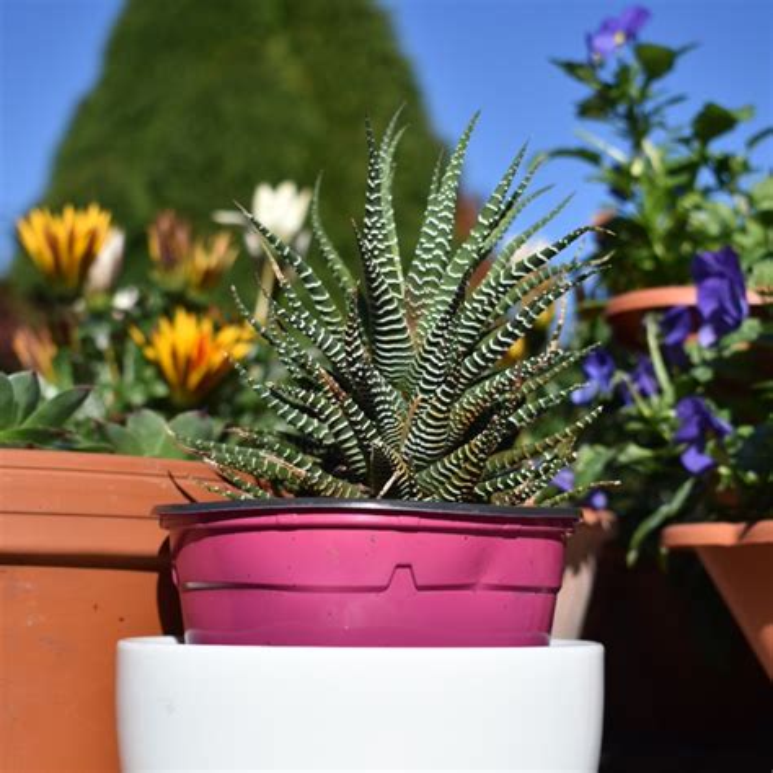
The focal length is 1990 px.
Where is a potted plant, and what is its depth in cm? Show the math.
Position in the image: (393, 444)
Opposite edges: (315, 640), (521, 150)
Size in pixels = sqrt((521 - 315)^2 + (640 - 150)^2) = 532 px
Actual size: about 16.1 cm
Depth = focal length * actual size / size in pixels = 1990 * 16.1 / 532 = 60.2 cm
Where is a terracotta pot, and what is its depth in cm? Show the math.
Position in the image: (649, 302)
Opposite edges: (607, 318), (755, 292)
Size in pixels = sqrt((755 - 607)^2 + (318 - 292)^2) = 150 px
Actual size: about 6.5 cm
Depth = focal length * actual size / size in pixels = 1990 * 6.5 / 150 = 86.2 cm
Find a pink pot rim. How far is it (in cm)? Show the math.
Position in the image: (366, 514)
Opposite edges: (154, 511), (578, 517)
Size in pixels = sqrt((578 - 154)^2 + (517 - 511)^2) = 424 px
Actual size: about 12.2 cm
Depth = focal length * actual size / size in pixels = 1990 * 12.2 / 424 = 57.3 cm
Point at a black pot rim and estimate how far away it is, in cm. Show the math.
Position in the image: (366, 507)
Opposite edges: (154, 507), (581, 511)
Size in pixels = sqrt((581 - 154)^2 + (511 - 507)^2) = 427 px
Actual size: about 12.4 cm
Depth = focal length * actual size / size in pixels = 1990 * 12.4 / 427 = 57.8 cm
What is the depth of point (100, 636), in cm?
64.2
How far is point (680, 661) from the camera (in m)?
0.927
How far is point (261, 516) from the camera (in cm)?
57.3
